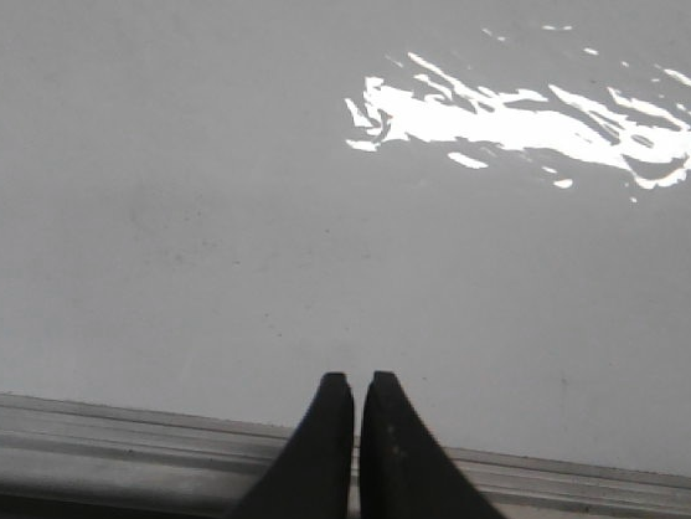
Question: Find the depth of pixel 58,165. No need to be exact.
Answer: roughly 17cm

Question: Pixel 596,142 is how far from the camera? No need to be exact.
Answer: roughly 18cm

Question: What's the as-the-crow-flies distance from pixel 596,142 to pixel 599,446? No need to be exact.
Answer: roughly 9cm

